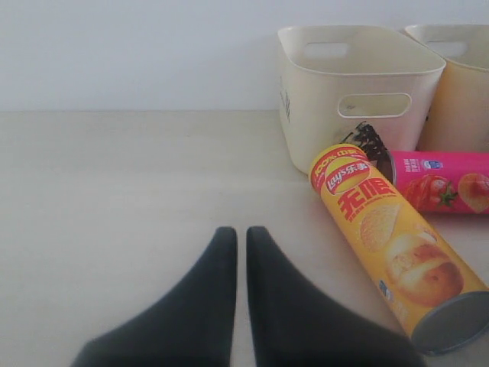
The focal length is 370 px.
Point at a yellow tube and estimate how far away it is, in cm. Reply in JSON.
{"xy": [390, 245], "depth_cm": 31.1}
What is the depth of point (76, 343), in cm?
30.8
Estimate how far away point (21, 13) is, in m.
0.61
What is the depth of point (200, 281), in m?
0.08
